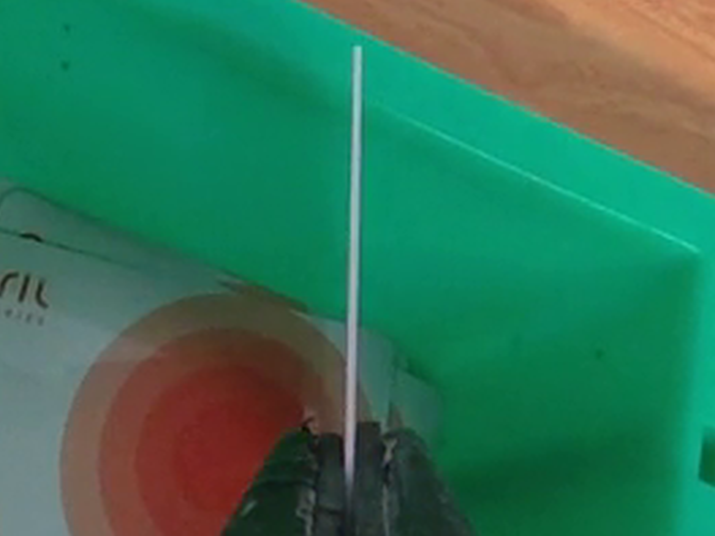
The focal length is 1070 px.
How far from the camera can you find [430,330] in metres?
0.19

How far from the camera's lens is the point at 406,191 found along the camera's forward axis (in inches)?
5.68

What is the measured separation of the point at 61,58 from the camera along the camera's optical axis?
0.14 m

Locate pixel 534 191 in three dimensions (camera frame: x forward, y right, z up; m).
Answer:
(0.136, 0.023, 0.010)

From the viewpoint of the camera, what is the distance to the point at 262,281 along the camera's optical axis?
7.42 inches

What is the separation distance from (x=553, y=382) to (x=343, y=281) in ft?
0.12

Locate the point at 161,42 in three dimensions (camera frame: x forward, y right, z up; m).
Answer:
(0.126, -0.024, 0.027)

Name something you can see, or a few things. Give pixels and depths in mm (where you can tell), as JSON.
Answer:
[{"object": "thin white card", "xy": [357, 205]}, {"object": "green bin", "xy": [542, 235], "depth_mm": 145}, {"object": "red-circled card", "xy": [110, 420], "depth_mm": 174}]

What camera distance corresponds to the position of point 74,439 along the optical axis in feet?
0.56

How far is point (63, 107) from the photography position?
0.15 metres

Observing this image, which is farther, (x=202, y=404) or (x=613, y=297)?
(x=202, y=404)

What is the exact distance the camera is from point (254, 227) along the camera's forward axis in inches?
6.63

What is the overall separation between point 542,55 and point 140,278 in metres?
0.11

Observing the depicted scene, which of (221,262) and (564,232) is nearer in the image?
(564,232)

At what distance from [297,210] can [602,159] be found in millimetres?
46

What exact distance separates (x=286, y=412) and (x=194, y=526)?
0.02 metres

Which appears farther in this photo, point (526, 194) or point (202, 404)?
point (202, 404)

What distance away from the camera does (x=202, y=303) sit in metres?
0.18
